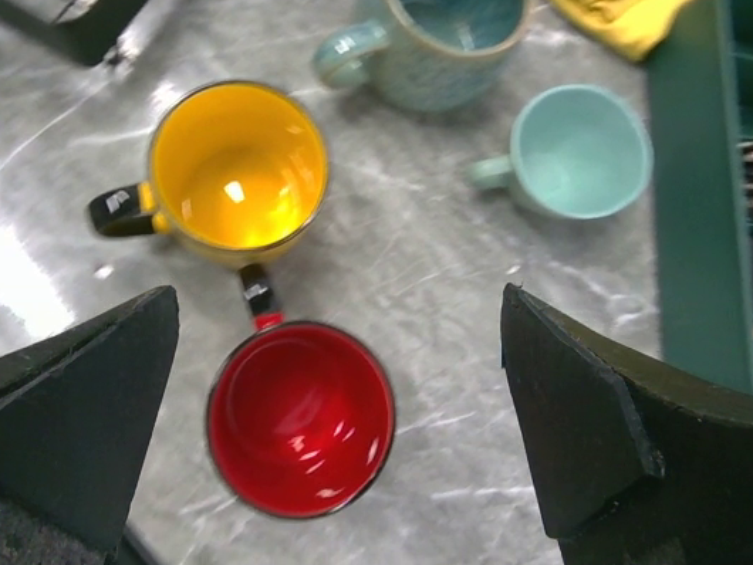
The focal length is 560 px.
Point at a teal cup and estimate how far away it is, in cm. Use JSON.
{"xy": [577, 163], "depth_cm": 39.0}
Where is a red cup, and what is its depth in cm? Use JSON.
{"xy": [303, 403], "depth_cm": 33.5}
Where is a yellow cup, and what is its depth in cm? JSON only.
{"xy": [239, 163], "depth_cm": 34.4}
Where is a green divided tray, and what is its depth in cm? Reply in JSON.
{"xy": [725, 67], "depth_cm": 35.0}
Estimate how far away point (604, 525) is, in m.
0.085
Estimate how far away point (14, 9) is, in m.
0.303
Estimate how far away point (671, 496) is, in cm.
6.7
